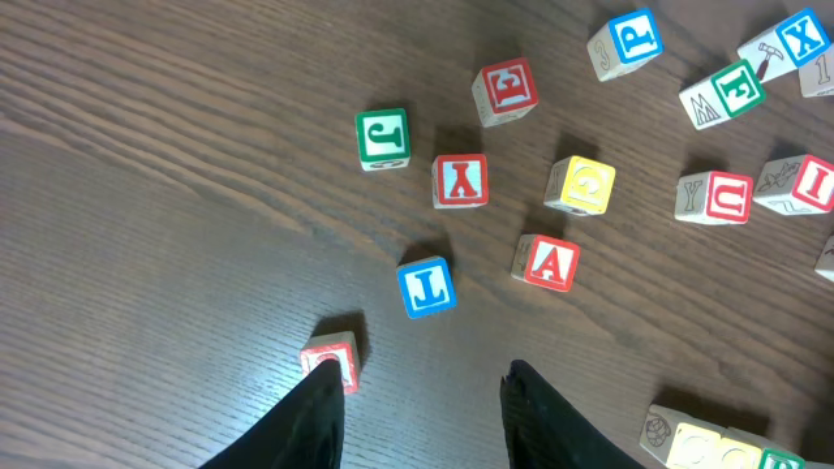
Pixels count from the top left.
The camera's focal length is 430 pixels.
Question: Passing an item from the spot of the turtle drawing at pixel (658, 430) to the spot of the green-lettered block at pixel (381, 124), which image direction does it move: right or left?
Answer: Left.

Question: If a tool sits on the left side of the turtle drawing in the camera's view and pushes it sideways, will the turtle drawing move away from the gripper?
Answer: Yes.

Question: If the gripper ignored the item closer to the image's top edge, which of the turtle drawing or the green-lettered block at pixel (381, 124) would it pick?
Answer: The turtle drawing.

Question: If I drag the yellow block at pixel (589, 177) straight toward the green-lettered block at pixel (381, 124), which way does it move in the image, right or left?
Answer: Left.

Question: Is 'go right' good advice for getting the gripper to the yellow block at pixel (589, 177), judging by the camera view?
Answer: Yes.

